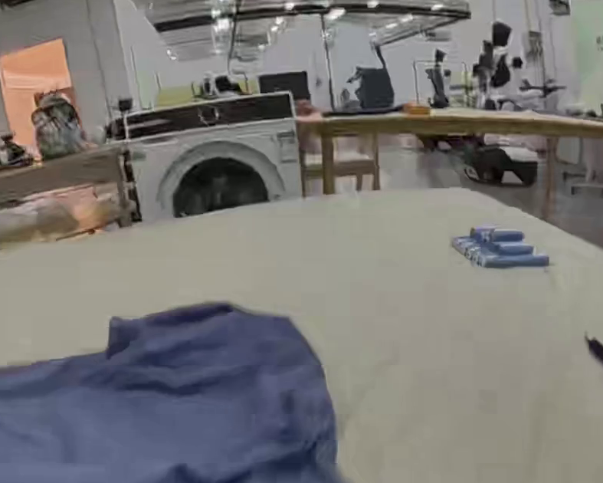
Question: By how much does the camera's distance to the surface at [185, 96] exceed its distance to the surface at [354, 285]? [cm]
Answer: around 671.5 centimeters

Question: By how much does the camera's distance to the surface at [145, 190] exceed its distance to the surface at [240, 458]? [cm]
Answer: around 122.7 centimeters

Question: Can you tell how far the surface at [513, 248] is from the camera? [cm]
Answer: around 65.8 centimeters

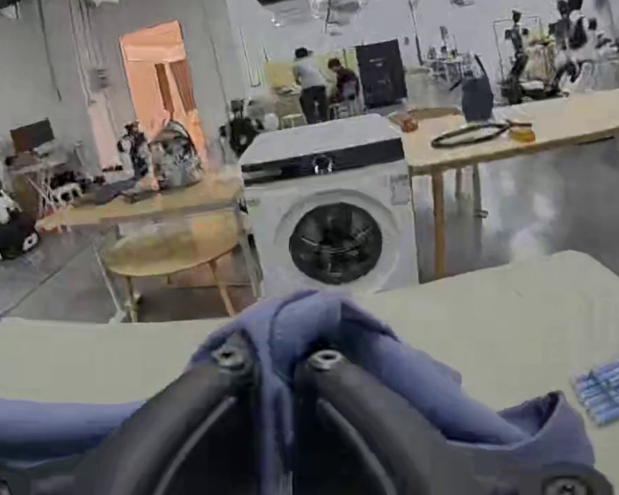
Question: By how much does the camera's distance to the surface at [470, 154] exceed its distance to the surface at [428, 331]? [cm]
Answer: around 51.4 centimeters

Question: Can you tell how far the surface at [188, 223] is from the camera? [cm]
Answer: around 209.9 centimeters

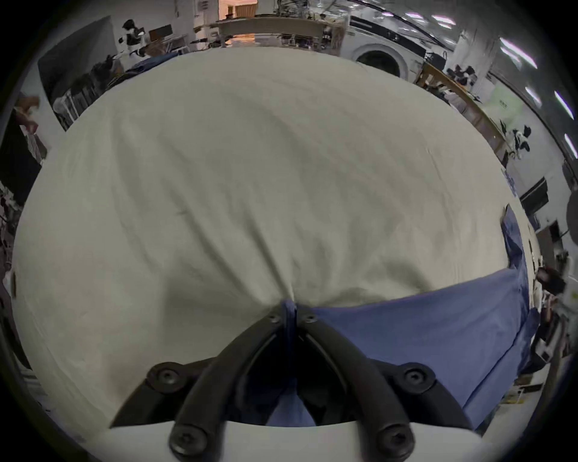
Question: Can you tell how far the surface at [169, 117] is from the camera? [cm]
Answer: around 13.7 centimeters

